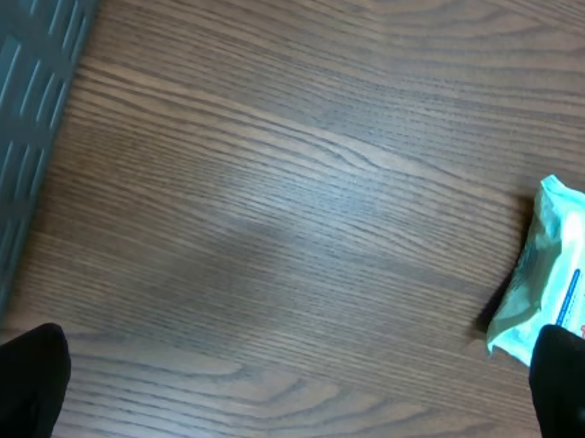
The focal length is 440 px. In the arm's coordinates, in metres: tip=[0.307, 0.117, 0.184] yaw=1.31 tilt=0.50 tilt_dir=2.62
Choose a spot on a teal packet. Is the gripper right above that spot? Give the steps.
Teal packet: pixel (582, 232)
Going straight down, the gripper lands at: (249, 253)
Gap right in the picture ~ 0.213 m
Gap up in the picture ~ 0.015 m
Picture right, in the arm's axes = (cos(yaw), sin(yaw)) = (cos(1.31), sin(1.31)) = (0.258, 0.966)
Picture up, in the arm's axes = (-sin(yaw), cos(yaw)) = (-0.966, 0.258)
Move = gap right * picture right + gap up * picture up = 0.213 * (0.258, 0.966) + 0.015 * (-0.966, 0.258) = (0.040, 0.210) m
Goal = tip + move = (0.307, 0.117) + (0.040, 0.210) = (0.347, 0.327) m
Distance to move = sqrt(0.040**2 + 0.210**2) = 0.214 m
Lined up (within 0.02 m)? 0.214 >= 0.02, so no
